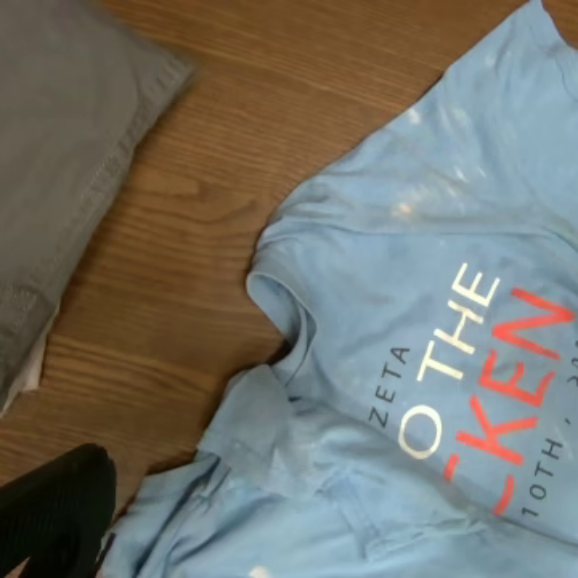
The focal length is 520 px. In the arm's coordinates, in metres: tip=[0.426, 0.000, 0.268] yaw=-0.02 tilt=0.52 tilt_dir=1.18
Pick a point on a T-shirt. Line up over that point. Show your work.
T-shirt: pixel (411, 451)
Going straight down, the gripper lands at: (282, 348)
Gap right in the picture ≈ 0.094 m
Gap up in the picture ≈ -0.075 m
Picture right, in the arm's axes = (cos(yaw), sin(yaw)) = (cos(-0.02), sin(-0.02)) = (1.000, -0.020)
Picture up, in the arm's axes = (-sin(yaw), cos(yaw)) = (0.020, 1.000)
Move = gap right × picture right + gap up × picture up = 0.094 × (1.000, -0.020) + (-0.075) × (0.020, 1.000) = (0.092, -0.077) m
Target = tip + move = (0.426, 0.000) + (0.092, -0.077) = (0.518, -0.077) m
Length of the move = √(0.092² + (-0.077)²) = 0.120 m
Lined up before the move (within 0.02 m)? 0.120 ≥ 0.02, so no
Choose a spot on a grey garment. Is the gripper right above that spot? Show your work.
Grey garment: pixel (12, 93)
Going straight down, the gripper lands at: (282, 348)
Gap right in the picture ≈ -0.146 m
Gap up in the picture ≈ 0.138 m
Picture right, in the arm's axes = (cos(yaw), sin(yaw)) = (cos(-0.02), sin(-0.02)) = (1.000, -0.020)
Picture up, in the arm's axes = (-sin(yaw), cos(yaw)) = (0.020, 1.000)
Move = gap right × picture right + gap up × picture up = -0.146 × (1.000, -0.020) + 0.138 × (0.020, 1.000) = (-0.143, 0.141) m
Target = tip + move = (0.426, 0.000) + (-0.143, 0.141) = (0.283, 0.141) m
Length of the move = √((-0.143)² + 0.141²) = 0.201 m
Lined up (within 0.02 m)? 0.201 ≥ 0.02, so no
